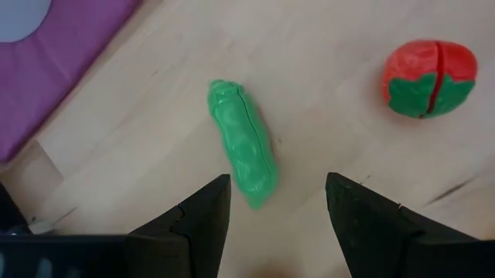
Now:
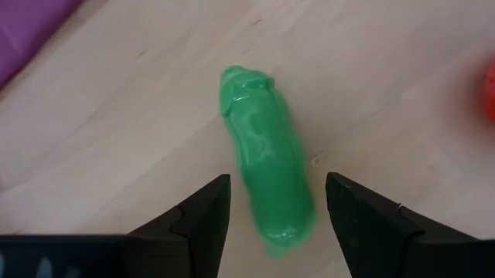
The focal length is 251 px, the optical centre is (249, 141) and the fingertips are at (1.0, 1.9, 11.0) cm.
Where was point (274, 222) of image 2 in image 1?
[249, 181]
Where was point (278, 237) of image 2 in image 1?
[252, 190]
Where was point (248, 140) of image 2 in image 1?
[229, 131]
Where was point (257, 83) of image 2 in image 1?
[231, 90]
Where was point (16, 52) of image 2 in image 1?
[67, 80]
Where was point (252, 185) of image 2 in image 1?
[234, 162]
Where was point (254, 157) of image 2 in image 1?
[234, 143]
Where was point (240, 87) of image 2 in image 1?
[220, 94]
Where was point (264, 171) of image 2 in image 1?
[241, 150]
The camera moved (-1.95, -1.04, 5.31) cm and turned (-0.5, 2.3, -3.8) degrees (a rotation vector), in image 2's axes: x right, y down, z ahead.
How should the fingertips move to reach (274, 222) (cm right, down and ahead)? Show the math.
In image 1: (249, 181)
Lens distortion: small
Corrected for the turn = (249, 181) rotated by (0.5, -2.3, 3.8) degrees = (236, 178)
Disparity in y = 178 − 222 = -44 px
Pixels from centre = 178 − 141 = 37 px
Depth = (focal length × move down − pixels from centre × move ahead) ÷ disparity = (251 × (-1.04) − 37 × 5.31) ÷ (-44) = (-261.04 − 196.47) ÷ (-44) = -457.51 ÷ (-44) = 10.4 cm
Right of the camera = (x − centre x) × depth ÷ focal length = (274 − 249) × 10.4 ÷ 251 = 1.0 cm
Down from the camera = (y − centre y) × depth ÷ focal length = (222 − 141) × 10.4 ÷ 251 = 3.4 cm
From the fingertips = (right, down, depth) − fingertips = (1.0, 3.4, 10.4) − (1.0, 1.9, 11.0) = (0.0, 1.5, -0.6) cm
Between the fingers? maybe
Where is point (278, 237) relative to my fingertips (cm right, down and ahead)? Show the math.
In image 1: (252, 190)
Lens distortion: small
Corrected for the turn = (252, 190) rotated by (0.5, -2.3, 3.8) degrees = (239, 188)
Disparity in y = 188 − 237 = -49 px
Pixels from centre = 188 − 141 = 47 px
Depth = (focal length × move down − pixels from centre × move ahead) ÷ disparity = (251 × (-1.04) − 47 × 5.31) ÷ (-49) = (-261.04 − 249.57) ÷ (-49) = -510.61 ÷ (-49) = 10.4 cm
Right of the camera = (x − centre x) × depth ÷ focal length = (278 − 249) × 10.4 ÷ 251 = 1.2 cm
Down from the camera = (y − centre y) × depth ÷ focal length = (237 − 141) × 10.4 ÷ 251 = 4.0 cm
From the fingertips = (right, down, depth) − fingertips = (1.2, 4.0, 10.4) − (1.0, 1.9, 11.0) = (0.2, 2.1, -0.6) cm
Between the fingers? maybe
